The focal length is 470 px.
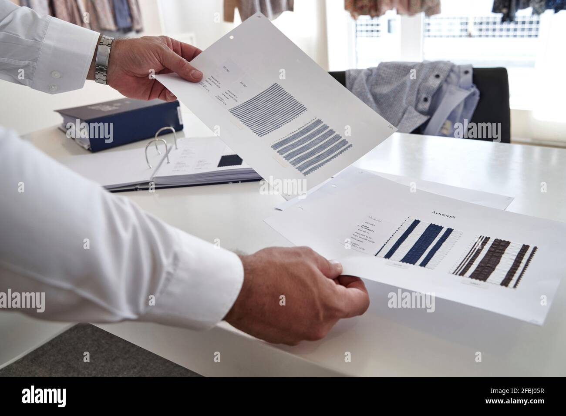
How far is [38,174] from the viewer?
41cm

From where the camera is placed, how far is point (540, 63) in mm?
2963

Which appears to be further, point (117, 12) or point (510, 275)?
point (117, 12)

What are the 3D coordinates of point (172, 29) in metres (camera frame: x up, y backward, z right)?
(1.34, -3.55, -0.83)

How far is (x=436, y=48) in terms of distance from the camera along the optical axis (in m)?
3.30

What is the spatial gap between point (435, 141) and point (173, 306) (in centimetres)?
89

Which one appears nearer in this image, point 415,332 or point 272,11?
point 415,332

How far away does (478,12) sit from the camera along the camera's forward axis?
306 cm

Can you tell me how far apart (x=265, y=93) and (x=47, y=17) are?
542mm

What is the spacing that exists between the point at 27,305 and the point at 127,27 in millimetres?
2895

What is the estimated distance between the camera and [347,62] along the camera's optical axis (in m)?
3.58

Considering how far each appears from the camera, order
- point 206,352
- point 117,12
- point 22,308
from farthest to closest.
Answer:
point 117,12 > point 206,352 > point 22,308

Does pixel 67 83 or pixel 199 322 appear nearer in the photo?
pixel 199 322

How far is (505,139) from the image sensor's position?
1472 millimetres

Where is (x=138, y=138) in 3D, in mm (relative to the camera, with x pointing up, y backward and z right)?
(197, -1338, -408)

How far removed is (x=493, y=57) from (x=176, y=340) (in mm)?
3231

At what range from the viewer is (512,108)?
10.1 ft

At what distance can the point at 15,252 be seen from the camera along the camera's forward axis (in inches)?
16.1

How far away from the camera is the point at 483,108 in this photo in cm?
150

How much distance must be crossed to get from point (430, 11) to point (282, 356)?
9.24ft

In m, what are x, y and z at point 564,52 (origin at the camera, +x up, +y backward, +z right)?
(0.92, -2.82, 1.67)

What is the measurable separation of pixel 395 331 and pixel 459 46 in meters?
3.18

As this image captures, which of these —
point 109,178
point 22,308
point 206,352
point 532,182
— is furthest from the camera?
point 109,178
